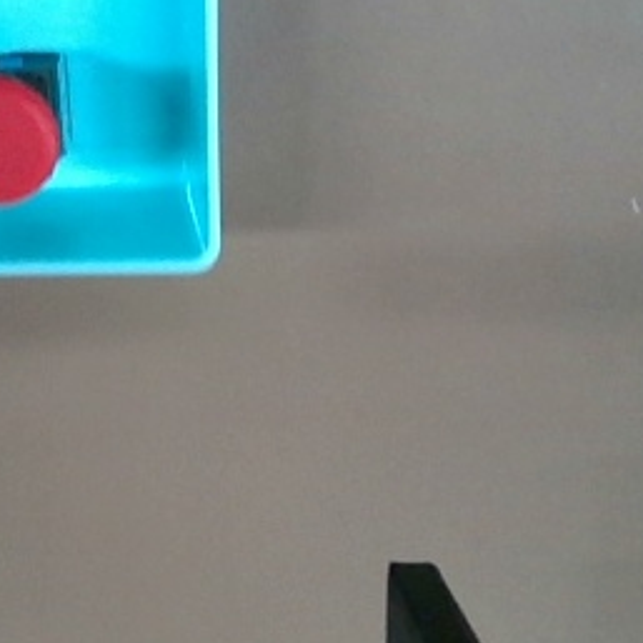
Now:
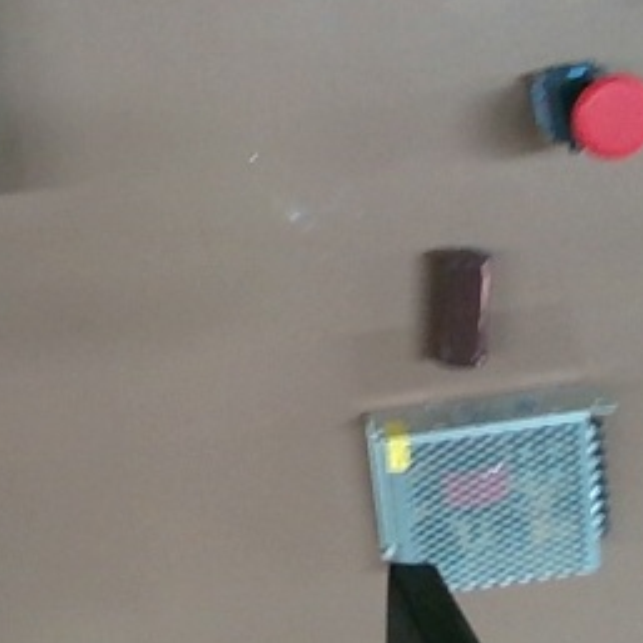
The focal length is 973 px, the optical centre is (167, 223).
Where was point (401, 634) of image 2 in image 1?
on the gripper
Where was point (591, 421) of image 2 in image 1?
out of view
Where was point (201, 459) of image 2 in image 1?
[485, 595]
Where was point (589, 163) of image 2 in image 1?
out of view
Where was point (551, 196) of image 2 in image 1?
out of view
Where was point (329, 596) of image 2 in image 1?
out of view
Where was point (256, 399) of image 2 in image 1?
[574, 523]
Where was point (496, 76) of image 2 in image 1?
out of view
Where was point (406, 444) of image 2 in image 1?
out of view
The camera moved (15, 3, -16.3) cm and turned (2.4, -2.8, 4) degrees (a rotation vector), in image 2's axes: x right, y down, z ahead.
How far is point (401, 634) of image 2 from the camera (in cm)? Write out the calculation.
Same point in image 1: it moves with the camera, so can't triangulate
Depth by eye ≈ 13.9 cm
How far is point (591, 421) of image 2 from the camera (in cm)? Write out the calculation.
Same point in image 1: out of view, so can't triangulate
Depth by eye ≈ 52.4 cm
